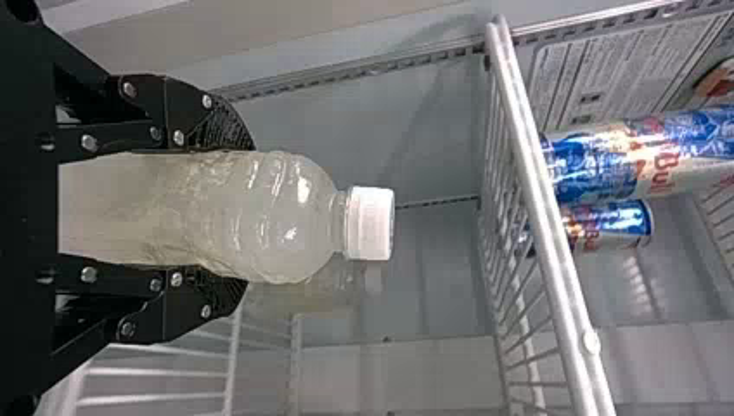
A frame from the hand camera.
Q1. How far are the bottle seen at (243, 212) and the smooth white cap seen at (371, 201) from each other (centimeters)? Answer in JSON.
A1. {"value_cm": 4.8}

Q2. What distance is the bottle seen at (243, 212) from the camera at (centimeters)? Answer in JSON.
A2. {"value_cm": 13.7}

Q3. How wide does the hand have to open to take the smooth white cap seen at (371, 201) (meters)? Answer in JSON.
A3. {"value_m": 0.019}

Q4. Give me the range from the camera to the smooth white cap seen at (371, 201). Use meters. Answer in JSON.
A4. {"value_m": 0.150}

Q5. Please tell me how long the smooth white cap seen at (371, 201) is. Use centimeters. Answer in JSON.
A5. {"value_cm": 2.9}

